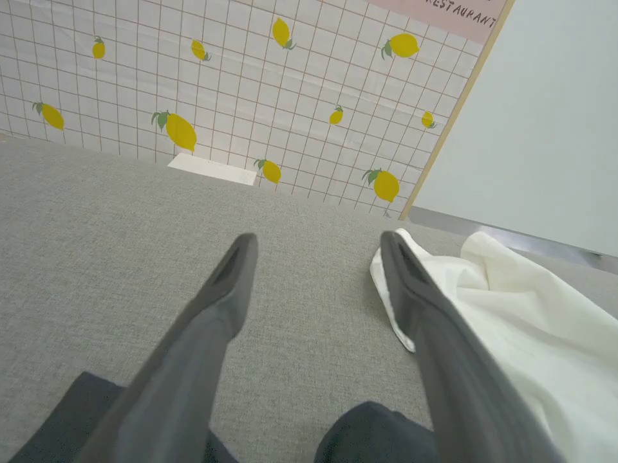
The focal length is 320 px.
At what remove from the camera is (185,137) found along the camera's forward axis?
0.862 meters

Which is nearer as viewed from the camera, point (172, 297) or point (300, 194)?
point (172, 297)

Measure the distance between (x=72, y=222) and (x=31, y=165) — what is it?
0.412 ft

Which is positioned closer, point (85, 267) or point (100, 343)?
point (100, 343)

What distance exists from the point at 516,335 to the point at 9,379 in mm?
367

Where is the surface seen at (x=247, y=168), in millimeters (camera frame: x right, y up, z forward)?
(-181, 184, 917)

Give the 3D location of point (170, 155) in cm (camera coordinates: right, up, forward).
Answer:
(-39.8, 21.8, 89.3)

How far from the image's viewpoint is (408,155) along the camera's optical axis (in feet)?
2.911

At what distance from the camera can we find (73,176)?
318 millimetres

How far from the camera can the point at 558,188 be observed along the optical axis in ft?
3.797

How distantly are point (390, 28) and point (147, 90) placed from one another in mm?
617

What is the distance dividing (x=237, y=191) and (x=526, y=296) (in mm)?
320

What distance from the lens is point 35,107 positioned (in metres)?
0.809

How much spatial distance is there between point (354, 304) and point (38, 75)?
0.994 meters

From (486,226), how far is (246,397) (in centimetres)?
128.1

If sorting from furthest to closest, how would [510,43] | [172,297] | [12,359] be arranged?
1. [510,43]
2. [172,297]
3. [12,359]

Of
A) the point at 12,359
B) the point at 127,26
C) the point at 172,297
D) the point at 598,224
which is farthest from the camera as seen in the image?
the point at 598,224

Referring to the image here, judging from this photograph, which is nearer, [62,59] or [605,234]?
[62,59]

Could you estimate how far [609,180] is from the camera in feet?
3.722

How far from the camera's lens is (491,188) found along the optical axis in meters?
1.159

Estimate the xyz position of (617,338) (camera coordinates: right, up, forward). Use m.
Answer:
(0.268, -0.093, 0.269)

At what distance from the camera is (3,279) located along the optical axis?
0.202 metres

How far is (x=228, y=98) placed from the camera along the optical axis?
80.5 cm
